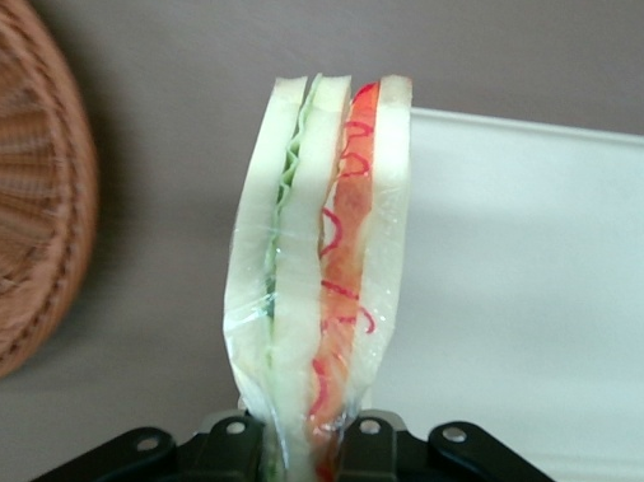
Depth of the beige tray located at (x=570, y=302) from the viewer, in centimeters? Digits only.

34.8

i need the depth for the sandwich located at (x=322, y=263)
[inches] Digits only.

5.1

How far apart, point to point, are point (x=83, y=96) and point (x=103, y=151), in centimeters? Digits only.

3.6

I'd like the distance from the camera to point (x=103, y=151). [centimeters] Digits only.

32.0

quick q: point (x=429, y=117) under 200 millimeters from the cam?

no

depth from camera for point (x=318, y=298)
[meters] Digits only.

0.125

